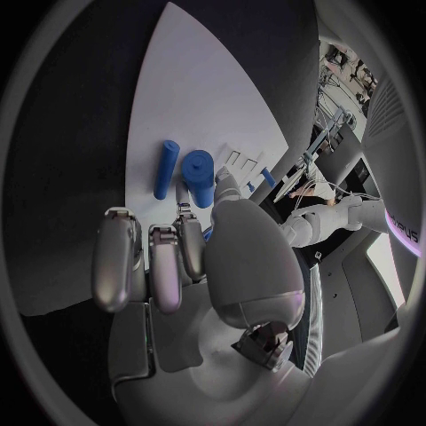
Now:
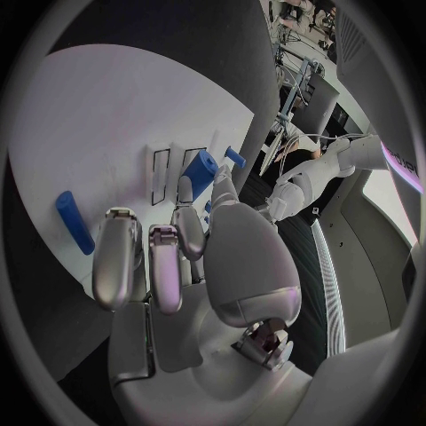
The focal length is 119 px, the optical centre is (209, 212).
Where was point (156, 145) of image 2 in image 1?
[231, 145]
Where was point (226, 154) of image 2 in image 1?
[262, 172]
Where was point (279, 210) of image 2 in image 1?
[288, 237]
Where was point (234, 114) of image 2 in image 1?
[276, 143]
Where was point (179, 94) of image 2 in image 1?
[255, 117]
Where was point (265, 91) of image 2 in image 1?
[302, 131]
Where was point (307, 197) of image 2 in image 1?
[315, 236]
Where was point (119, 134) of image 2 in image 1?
[217, 124]
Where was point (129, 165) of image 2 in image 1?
[210, 149]
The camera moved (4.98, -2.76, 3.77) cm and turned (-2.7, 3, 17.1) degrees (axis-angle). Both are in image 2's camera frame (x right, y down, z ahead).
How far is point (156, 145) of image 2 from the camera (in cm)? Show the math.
In image 1: (231, 145)
Lens distortion: too large to triangulate
Depth by eye ≈ 10.2 cm
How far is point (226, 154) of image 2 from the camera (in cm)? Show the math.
In image 1: (262, 172)
Lens distortion: too large to triangulate
Depth by eye ≈ 23.8 cm
